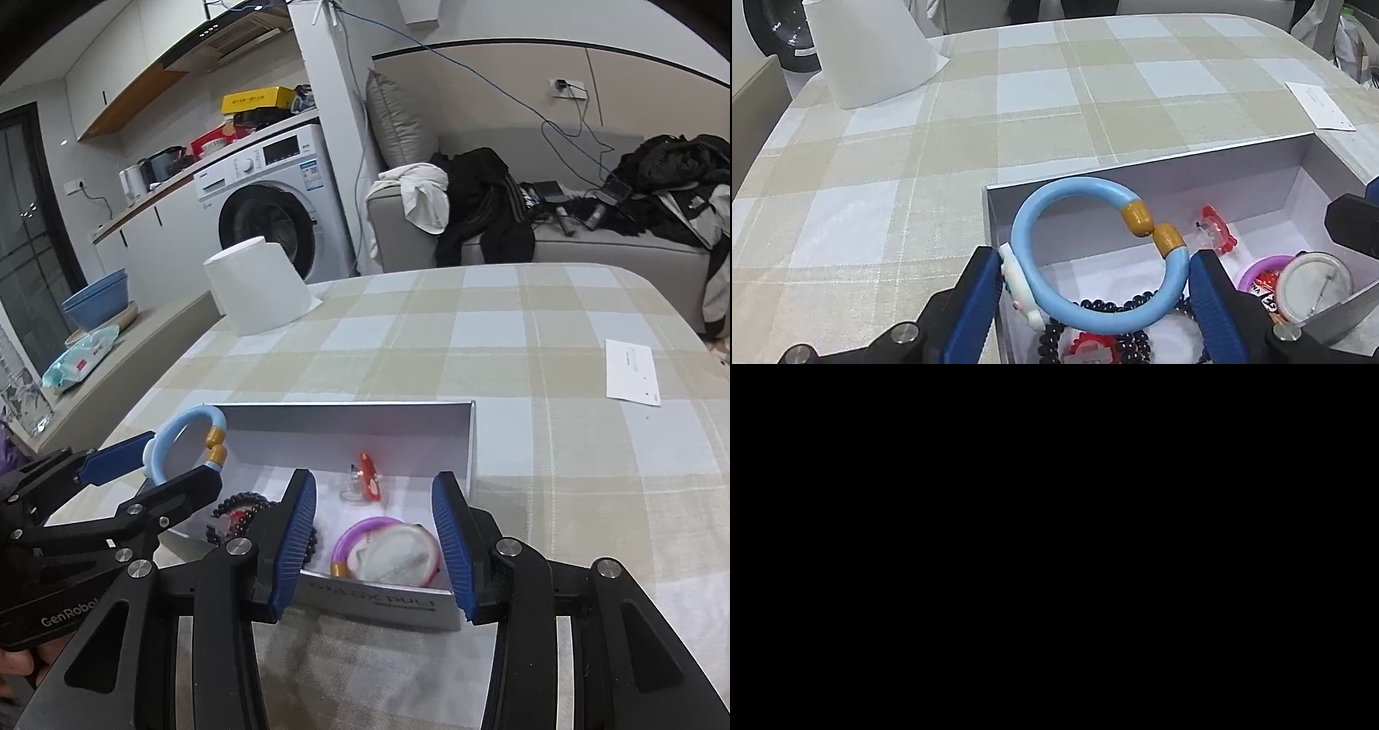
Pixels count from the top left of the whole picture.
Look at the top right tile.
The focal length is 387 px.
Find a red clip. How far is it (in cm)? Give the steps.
Pixel: (1215, 231)
Opposite edges: (1200, 208), (1230, 252)
Size in pixels = sqrt((1230 - 1200)^2 + (252 - 208)^2) = 53 px
True size: about 2.9 cm
Distance from the camera = focal length * true size / size in pixels = 387 * 2.9 / 53 = 21.2 cm
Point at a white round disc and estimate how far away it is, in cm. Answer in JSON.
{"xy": [1313, 287], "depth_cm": 16.0}
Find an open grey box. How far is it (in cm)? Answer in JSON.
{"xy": [1156, 164], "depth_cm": 18.2}
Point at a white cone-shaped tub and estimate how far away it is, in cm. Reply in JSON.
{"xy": [867, 44], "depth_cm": 30.6}
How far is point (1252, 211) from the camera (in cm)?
22.3
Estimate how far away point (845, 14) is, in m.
0.279
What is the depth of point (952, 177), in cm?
25.7
